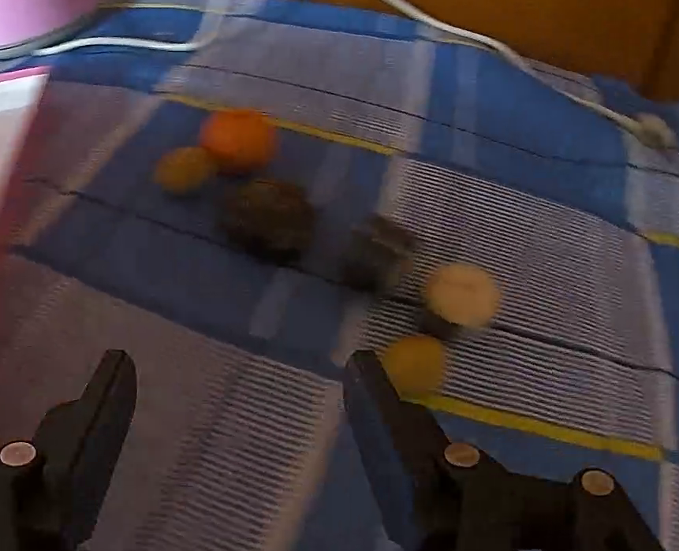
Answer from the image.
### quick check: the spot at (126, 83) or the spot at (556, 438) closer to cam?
the spot at (556, 438)

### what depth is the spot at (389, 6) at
422 millimetres

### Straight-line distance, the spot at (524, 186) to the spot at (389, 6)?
246 millimetres

